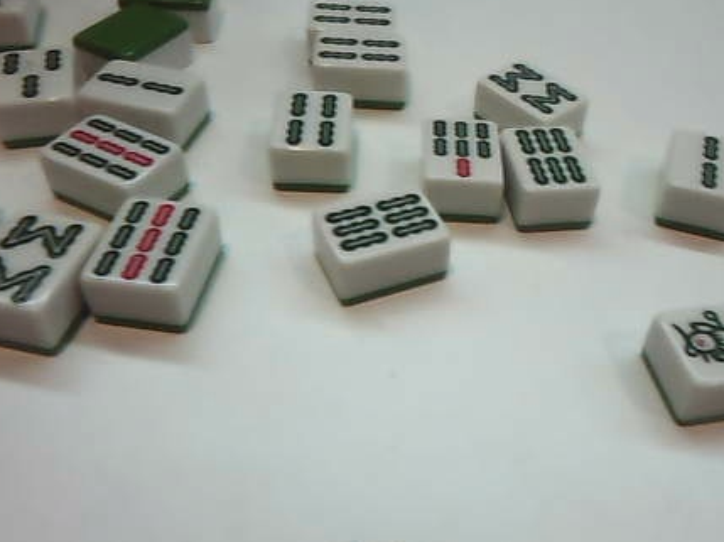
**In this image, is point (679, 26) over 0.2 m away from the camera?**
Yes

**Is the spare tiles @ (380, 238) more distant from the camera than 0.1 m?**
Yes

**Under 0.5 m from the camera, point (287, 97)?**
Yes

